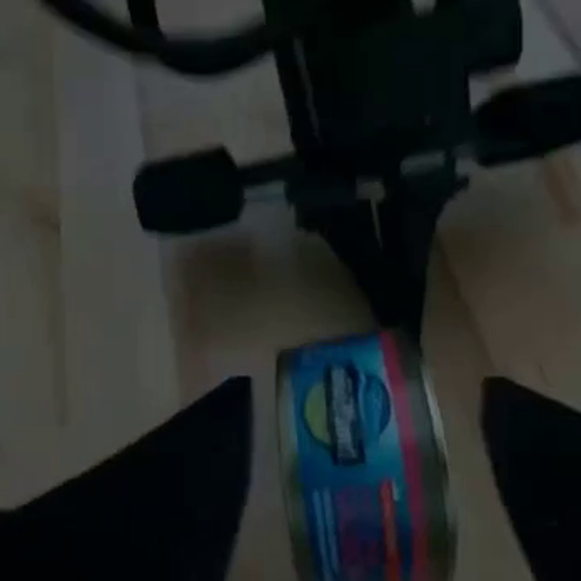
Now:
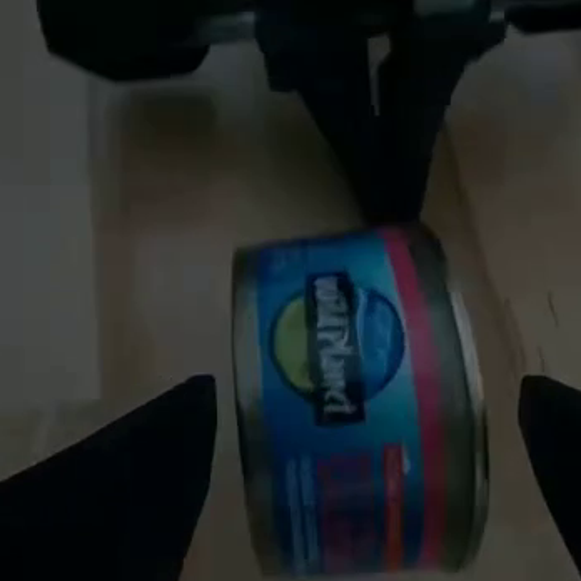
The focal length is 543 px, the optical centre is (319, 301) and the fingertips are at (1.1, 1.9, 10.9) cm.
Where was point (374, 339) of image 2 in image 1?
[371, 407]
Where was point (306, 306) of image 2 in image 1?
[325, 387]
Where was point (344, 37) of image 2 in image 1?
[351, 191]
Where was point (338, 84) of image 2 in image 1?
[348, 223]
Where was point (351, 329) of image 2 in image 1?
[355, 401]
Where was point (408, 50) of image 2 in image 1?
[400, 203]
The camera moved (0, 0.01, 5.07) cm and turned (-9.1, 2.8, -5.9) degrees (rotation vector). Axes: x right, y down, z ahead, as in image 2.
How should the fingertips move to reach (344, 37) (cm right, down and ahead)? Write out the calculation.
In image 1: (351, 191)
Lens distortion: small
With the camera's turn undone = (351, 191) rotated by (9.1, -2.8, 5.9) degrees = (341, 101)
Parallax in y = 101 - 37 = 64 px
Pixels from centre = 101 - 301 = -200 px
Depth = (focal length * move down - pixels from centre * move ahead) / parallax = (543 * 0.01 - (-200) * 5.07) / 64 = (5.43 - (-1014)) / 64 = 1019.43 / 64 = 15.9 cm
Right of the camera = (x - centre x) * depth / focal length = (344 - 319) * 15.9 / 543 = 0.7 cm
Down from the camera = (y - centre y) * depth / focal length = (37 - 301) * 15.9 / 543 = -7.7 cm
From the fingertips = (right, down, depth) - fingertips = (0.7, -7.7, 15.9) - (1.1, 1.9, 10.9) = (-0.4, -9.6, 5.0) cm
Between the fingers? no
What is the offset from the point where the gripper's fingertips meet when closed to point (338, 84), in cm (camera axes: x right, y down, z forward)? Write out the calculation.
In image 1: (348, 223)
Lens distortion: small
With the camera's turn undone = (348, 223) rotated by (9.1, -2.8, 5.9) degrees = (335, 135)
Parallax in y = 135 - 84 = 51 px
Pixels from centre = 135 - 301 = -166 px
Depth = (focal length * move down - pixels from centre * move ahead) / parallax = (543 * 0.01 - (-166) * 5.07) / 51 = (5.43 - (-841.62)) / 51 = 847.05 / 51 = 16.6 cm
Right of the camera = (x - centre x) * depth / focal length = (338 - 319) * 16.6 / 543 = 0.6 cm
Down from the camera = (y - centre y) * depth / focal length = (84 - 301) * 16.6 / 543 = -6.6 cm
From the fingertips = (right, down, depth) - fingertips = (0.6, -6.6, 16.6) - (1.1, 1.9, 10.9) = (-0.5, -8.5, 5.7) cm
Between the fingers? no
